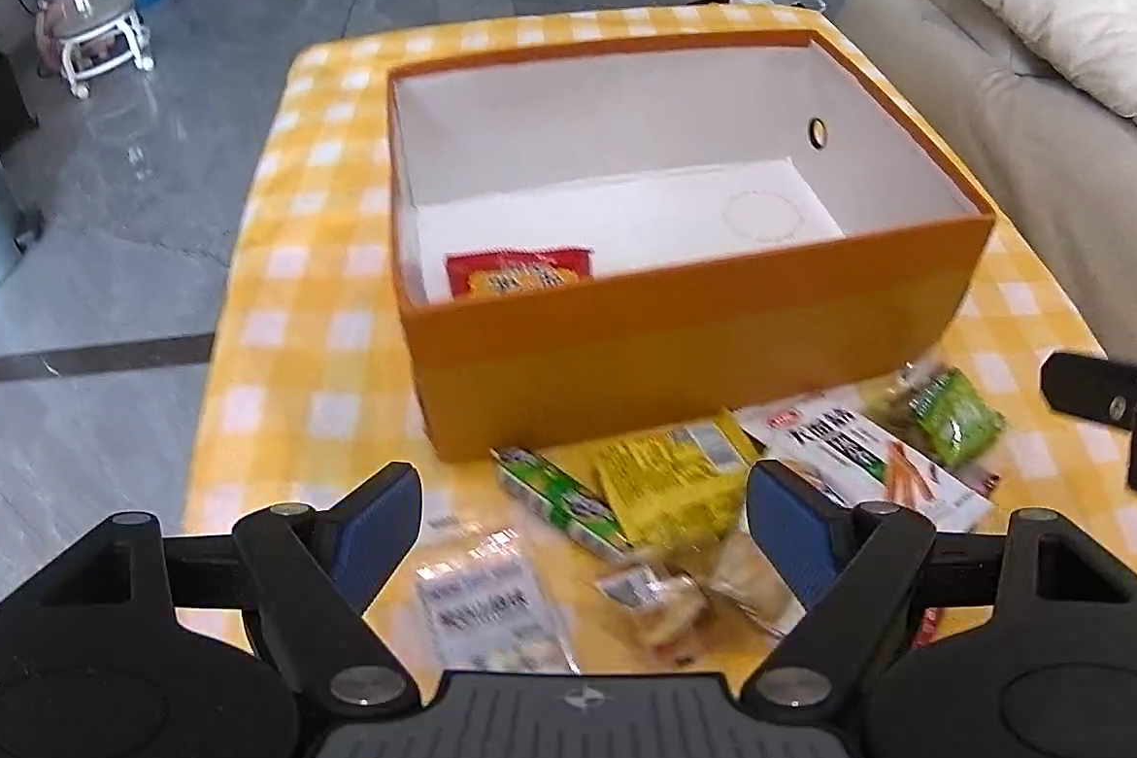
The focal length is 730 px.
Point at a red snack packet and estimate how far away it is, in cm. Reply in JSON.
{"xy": [501, 269], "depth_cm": 42.7}
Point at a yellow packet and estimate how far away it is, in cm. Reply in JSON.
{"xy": [674, 488], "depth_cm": 32.6}
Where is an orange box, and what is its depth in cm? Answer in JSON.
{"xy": [824, 247], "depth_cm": 30.4}
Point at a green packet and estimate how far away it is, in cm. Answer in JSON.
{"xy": [528, 479], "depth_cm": 33.1}
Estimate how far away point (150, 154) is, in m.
1.29
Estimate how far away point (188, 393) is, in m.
0.88
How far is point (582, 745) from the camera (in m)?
0.05
